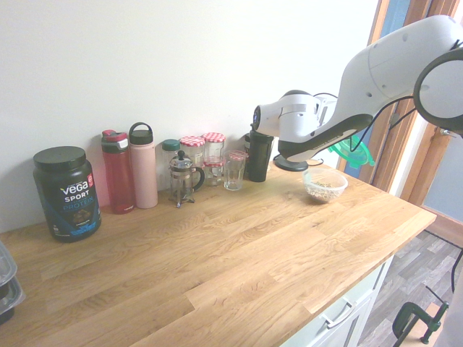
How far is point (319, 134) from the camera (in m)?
0.615
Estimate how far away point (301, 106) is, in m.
0.689
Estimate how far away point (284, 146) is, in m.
0.699
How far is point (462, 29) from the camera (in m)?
0.396
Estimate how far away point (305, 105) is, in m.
0.690
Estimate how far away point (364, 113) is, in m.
0.530
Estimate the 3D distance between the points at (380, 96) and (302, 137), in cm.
20.6
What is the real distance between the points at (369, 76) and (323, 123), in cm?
36.9
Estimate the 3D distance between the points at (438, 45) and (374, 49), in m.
0.098
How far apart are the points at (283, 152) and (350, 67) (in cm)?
25.3
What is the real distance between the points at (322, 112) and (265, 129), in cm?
19.4
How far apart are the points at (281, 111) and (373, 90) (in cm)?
25.7
